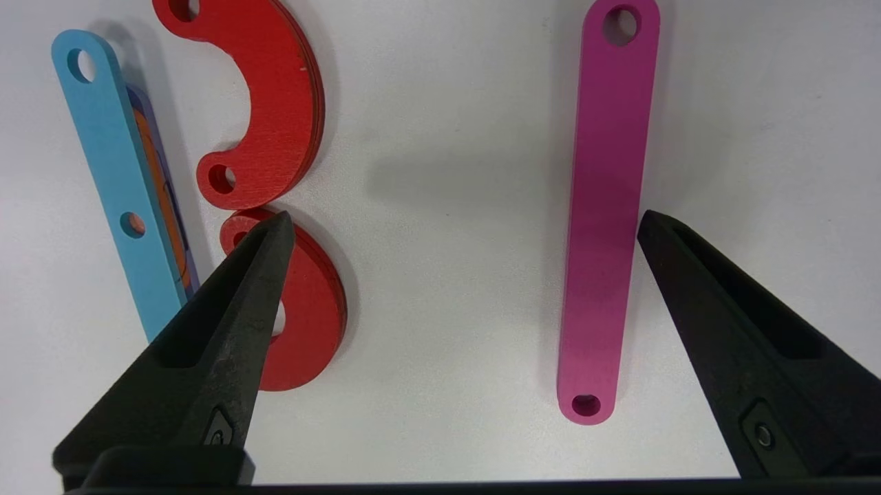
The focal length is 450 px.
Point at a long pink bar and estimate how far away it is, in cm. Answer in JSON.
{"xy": [616, 83], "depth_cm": 11.0}
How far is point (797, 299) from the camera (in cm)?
12.6
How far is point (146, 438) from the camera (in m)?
0.060
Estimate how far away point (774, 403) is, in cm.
7.0
